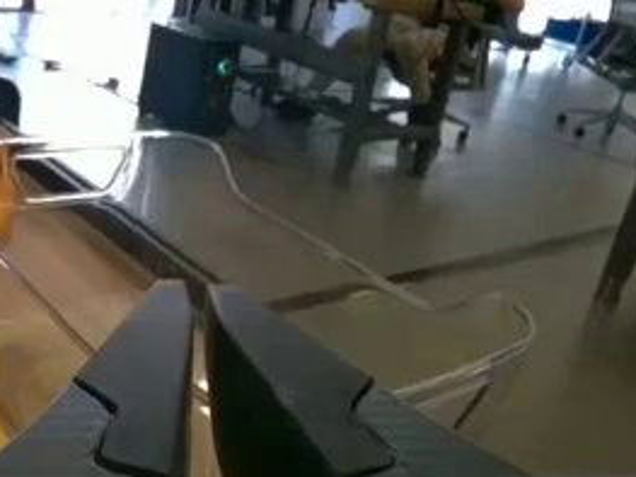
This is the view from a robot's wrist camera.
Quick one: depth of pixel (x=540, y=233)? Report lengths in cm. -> Approx. 353.2 centimeters
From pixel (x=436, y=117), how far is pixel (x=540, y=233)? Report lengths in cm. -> Approx. 66.5 centimeters
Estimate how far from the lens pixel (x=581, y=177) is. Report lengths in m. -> Approx. 4.496 meters
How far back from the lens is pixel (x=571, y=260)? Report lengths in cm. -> Approx. 336.6 centimeters
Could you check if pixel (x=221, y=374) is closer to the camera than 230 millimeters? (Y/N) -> Y
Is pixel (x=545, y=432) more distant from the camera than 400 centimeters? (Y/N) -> N
